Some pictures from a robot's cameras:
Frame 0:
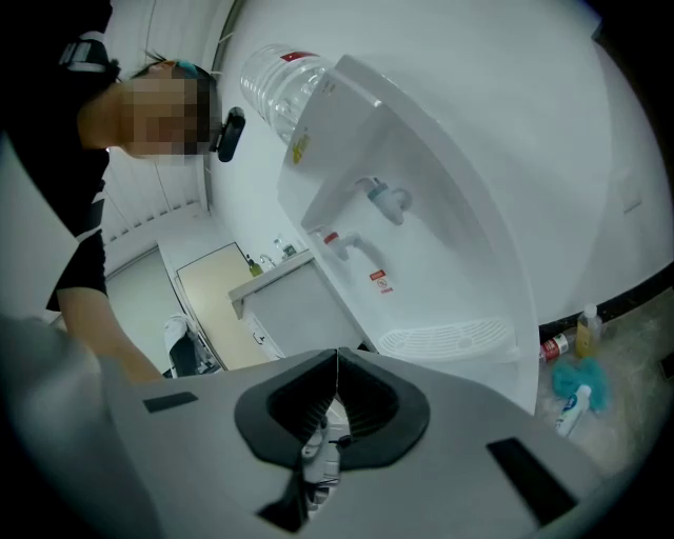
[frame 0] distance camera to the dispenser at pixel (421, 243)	20 centimeters.
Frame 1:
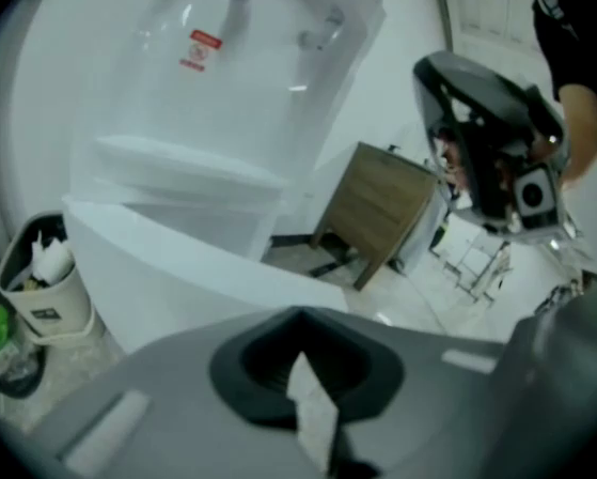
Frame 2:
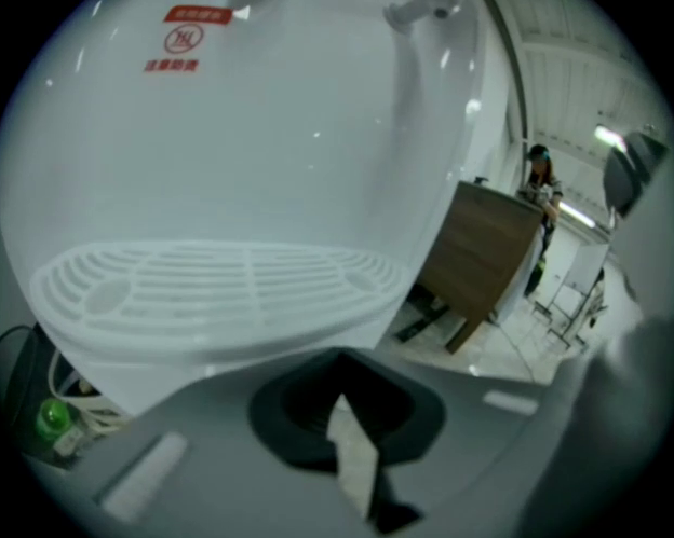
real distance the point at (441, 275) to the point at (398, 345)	41 centimeters.
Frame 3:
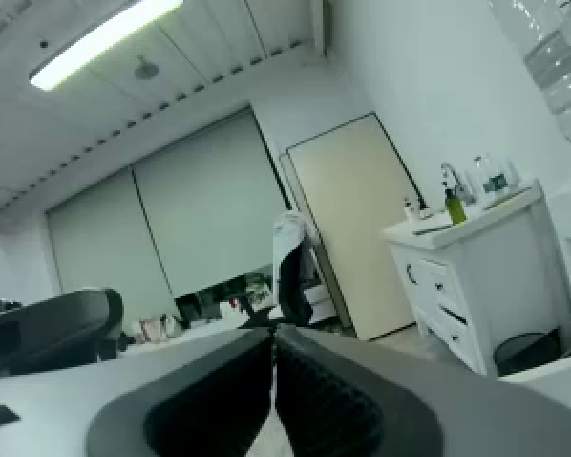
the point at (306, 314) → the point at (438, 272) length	132 centimeters.
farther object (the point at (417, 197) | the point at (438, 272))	The point at (417, 197).
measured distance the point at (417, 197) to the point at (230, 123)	218 centimeters.
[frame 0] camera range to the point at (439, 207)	16 centimeters.
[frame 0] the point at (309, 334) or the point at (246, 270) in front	The point at (309, 334).
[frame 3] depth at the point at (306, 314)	231 centimeters.
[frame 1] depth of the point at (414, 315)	98 centimeters.
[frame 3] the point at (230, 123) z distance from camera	315 centimeters.
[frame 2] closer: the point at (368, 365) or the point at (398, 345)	The point at (368, 365).
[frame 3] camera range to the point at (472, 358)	111 centimeters.
